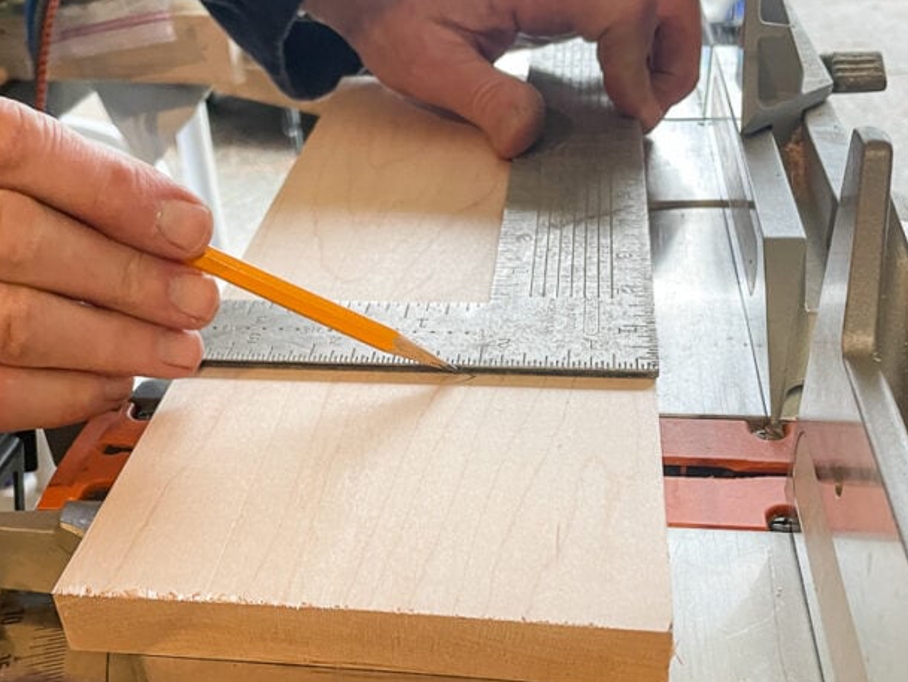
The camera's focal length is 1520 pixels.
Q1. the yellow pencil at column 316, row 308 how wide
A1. About 0.2 inches, judging by the image.

